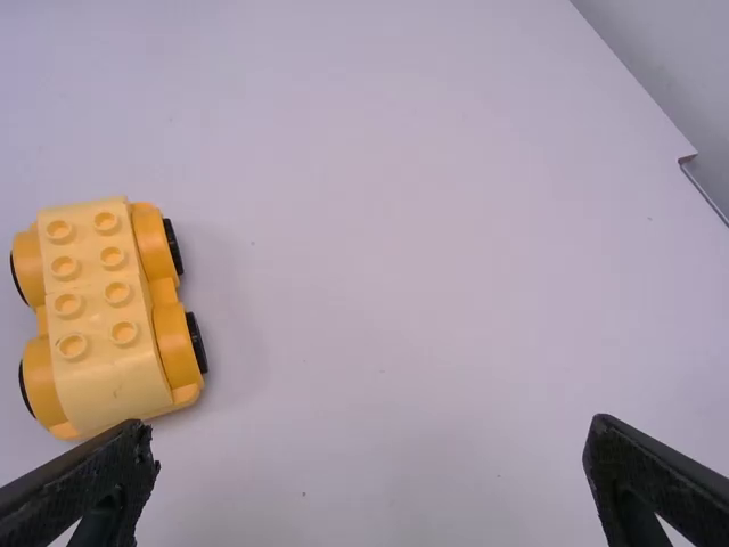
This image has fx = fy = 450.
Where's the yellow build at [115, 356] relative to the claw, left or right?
From what I can see, left.
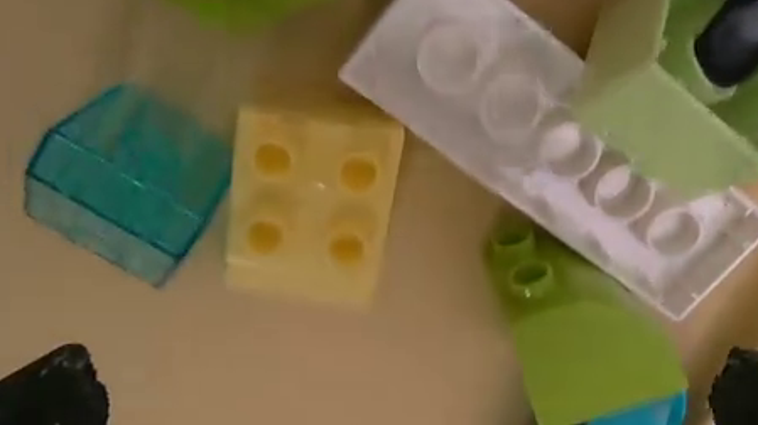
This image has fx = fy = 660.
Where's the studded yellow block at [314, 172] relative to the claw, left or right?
From what I can see, left.
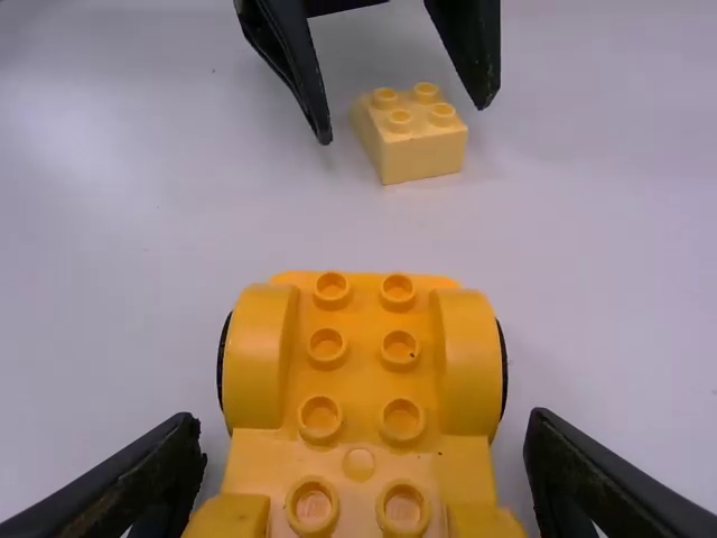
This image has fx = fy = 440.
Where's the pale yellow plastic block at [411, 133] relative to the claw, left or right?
From what I can see, right.
